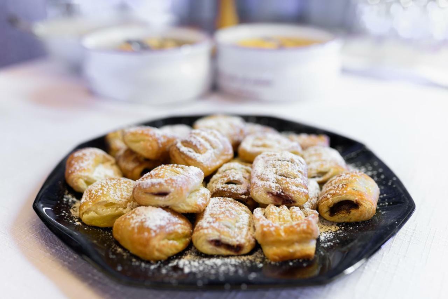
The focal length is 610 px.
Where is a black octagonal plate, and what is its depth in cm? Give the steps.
Position in the image: (253, 263)
Opposite edges: (62, 239), (406, 220)
Size in the image = √((406 - 62)² + (239 - 220)²) = 345 px
Actual size ≈ 26.2 cm
Distance from the camera = focal length × actual size / size in the image = 610 × 26.2 / 345 = 46.3 cm
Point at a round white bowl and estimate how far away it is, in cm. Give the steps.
Position in the image: (148, 65)
Opposite edges: (84, 62), (209, 69)
Size in the image = √((209 - 84)² + (69 - 62)²) = 125 px
Actual size ≈ 16.5 cm
Distance from the camera = focal length × actual size / size in the image = 610 × 16.5 / 125 = 80.5 cm
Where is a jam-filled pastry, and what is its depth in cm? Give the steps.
Position in the image: (153, 233)
Opposite edges: (112, 230), (190, 234)
Size in the image = √((190 - 112)² + (234 - 230)²) = 78 px
Actual size ≈ 6.0 cm
Distance from the camera = focal length × actual size / size in the image = 610 × 6.0 / 78 = 46.9 cm
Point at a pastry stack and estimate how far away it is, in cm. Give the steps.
Position in the image: (217, 188)
Opposite edges: (67, 182), (377, 193)
Size in the image = √((377 - 67)² + (193 - 182)²) = 310 px
Actual size ≈ 25.7 cm
Distance from the camera = focal length × actual size / size in the image = 610 × 25.7 / 310 = 50.6 cm
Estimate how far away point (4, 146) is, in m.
0.693
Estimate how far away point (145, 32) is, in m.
0.902
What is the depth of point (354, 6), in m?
1.002
